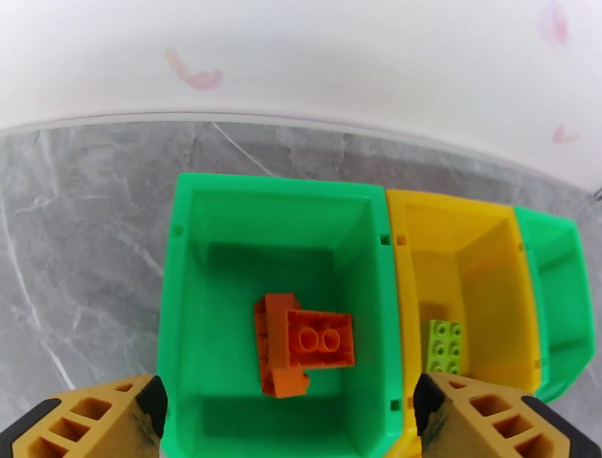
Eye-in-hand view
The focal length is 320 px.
viewer distance to the yellow bin @ (496,248) ... 209 millimeters.
required lateral move for the yellow bin @ (496,248) ... Right.
